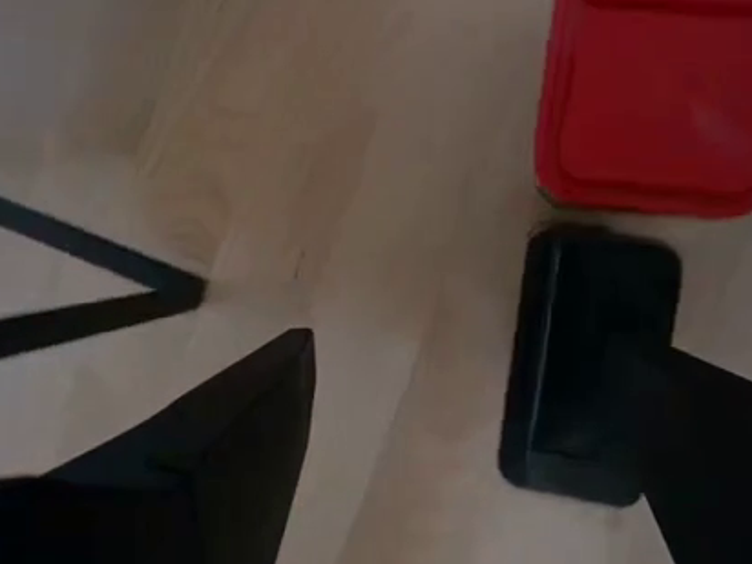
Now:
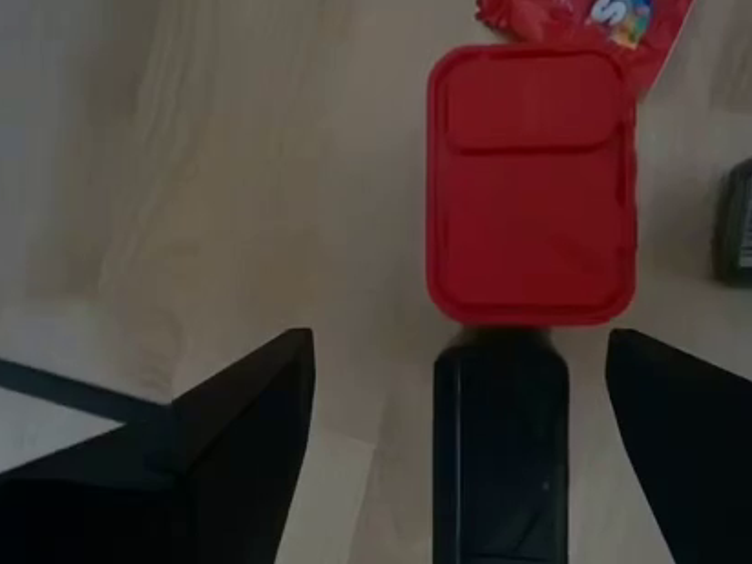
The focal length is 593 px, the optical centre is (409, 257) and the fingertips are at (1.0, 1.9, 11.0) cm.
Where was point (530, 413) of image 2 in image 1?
[634, 309]
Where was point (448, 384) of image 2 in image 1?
[543, 267]
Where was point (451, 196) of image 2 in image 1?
[580, 51]
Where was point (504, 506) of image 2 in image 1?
[588, 406]
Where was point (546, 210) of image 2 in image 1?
[691, 80]
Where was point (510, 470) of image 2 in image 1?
[601, 368]
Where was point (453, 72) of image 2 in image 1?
out of view
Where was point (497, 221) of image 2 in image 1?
[630, 87]
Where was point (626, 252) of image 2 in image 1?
out of view
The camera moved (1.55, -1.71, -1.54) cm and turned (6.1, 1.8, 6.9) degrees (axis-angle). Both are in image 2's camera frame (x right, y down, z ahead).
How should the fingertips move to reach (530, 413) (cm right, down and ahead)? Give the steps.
In image 1: (634, 309)
Lens distortion: small
Corrected for the turn = (634, 309) rotated by (-6.1, -1.8, -6.9) degrees = (624, 346)
Disparity in x = 624 - 530 = 94 px
Pixels from centre = 624 - 409 = 215 px
Depth = (focal length · move right - pixels from centre · move ahead) / disparity = (593 · 1.55 - 215 · (-1.54)) / 94 = (919.15 - (-331.1)) / 94 = 1250.25 / 94 = 13.3 cm
Right of the camera = (x - centre x) · depth / focal length = (530 - 409) · 13.3 / 593 = 2.7 cm
Down from the camera = (y - centre y) · depth / focal length = (413 - 257) · 13.3 / 593 = 3.5 cm
From the fingertips = (right, down, depth) - fingertips = (2.7, 3.5, 13.3) - (1.0, 1.9, 11.0) = (1.7, 1.6, 2.3) cm
Is that point where the fingertips would close? no
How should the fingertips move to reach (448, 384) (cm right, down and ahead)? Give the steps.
In image 1: (543, 267)
Lens distortion: small
Corrected for the turn = (543, 267) rotated by (-6.1, -1.8, -6.9) degrees = (528, 315)
Disparity in x = 528 - 448 = 80 px
Pixels from centre = 528 - 409 = 119 px
Depth = (focal length · move right - pixels from centre · move ahead) / disparity = (593 · 1.55 - 119 · (-1.54)) / 80 = (919.15 - (-183.26)) / 80 = 1102.41 / 80 = 13.8 cm
Right of the camera = (x - centre x) · depth / focal length = (448 - 409) · 13.8 / 593 = 0.9 cm
Down from the camera = (y - centre y) · depth / focal length = (384 - 257) · 13.8 / 593 = 3.0 cm
From the fingertips = (right, down, depth) - fingertips = (0.9, 3.0, 13.8) - (1.0, 1.9, 11.0) = (-0.1, 1.1, 2.8) cm
Is that point where the fingertips would close? no
